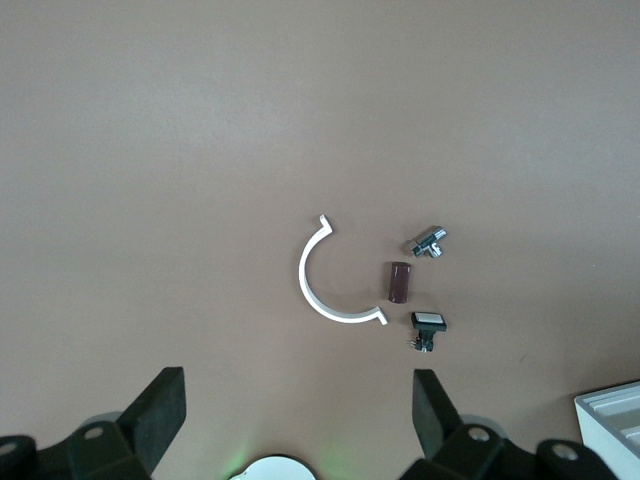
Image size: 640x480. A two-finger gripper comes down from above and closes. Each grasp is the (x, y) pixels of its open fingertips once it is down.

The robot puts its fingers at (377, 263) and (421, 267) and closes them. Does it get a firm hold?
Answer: Yes

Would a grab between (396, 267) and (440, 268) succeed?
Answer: No

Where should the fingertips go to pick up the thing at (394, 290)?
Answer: [[383, 279], [413, 282]]

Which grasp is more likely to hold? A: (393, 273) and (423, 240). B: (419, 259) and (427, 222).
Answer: B

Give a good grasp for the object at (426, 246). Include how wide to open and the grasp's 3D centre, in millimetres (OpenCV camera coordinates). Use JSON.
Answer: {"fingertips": [[410, 258], [443, 221]], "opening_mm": 78, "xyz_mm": [162, -6, 606]}

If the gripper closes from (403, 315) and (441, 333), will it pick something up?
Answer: Yes

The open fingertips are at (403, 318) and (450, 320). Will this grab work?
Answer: Yes

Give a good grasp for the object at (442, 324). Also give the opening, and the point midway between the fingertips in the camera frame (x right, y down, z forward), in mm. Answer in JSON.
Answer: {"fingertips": [[399, 325], [453, 324]], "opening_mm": 88, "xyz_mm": [168, 131, 630]}

